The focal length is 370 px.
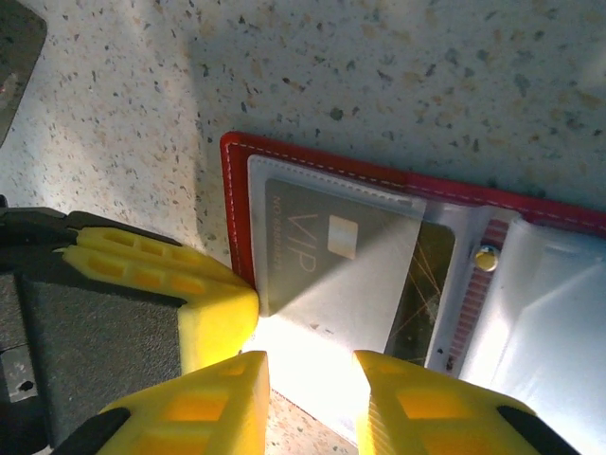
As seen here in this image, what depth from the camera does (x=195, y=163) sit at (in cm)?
13.1

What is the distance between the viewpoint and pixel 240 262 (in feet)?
0.432

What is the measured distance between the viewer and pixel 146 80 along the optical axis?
0.421 ft

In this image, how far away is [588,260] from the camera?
0.236 feet

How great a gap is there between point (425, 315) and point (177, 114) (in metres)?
0.102

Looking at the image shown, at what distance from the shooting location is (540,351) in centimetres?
8.4

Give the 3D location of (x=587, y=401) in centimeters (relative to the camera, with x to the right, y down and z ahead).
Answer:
(6.4, 3.8, 8.3)

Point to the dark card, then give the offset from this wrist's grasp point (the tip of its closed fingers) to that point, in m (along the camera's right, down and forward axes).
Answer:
(322,270), offset (0.004, -0.023, 0.019)

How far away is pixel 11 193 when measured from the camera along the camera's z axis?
22.4 cm

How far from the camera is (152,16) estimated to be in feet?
0.380

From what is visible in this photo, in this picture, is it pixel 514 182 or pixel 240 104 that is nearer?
pixel 514 182

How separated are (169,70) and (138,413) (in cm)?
10.4

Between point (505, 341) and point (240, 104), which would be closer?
point (505, 341)

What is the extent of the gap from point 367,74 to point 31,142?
0.183 metres

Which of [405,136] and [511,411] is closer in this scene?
[511,411]

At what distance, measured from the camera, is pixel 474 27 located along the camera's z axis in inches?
2.93

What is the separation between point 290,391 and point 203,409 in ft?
0.278

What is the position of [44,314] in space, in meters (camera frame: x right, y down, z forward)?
(-0.062, 0.020, 0.088)
